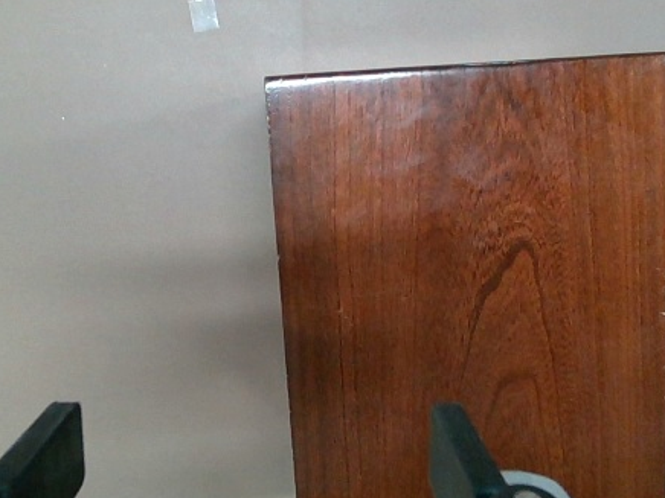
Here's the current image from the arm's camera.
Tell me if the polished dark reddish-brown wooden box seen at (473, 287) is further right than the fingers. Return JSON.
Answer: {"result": true}
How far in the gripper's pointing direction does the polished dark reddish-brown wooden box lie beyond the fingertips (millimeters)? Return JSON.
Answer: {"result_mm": 215}
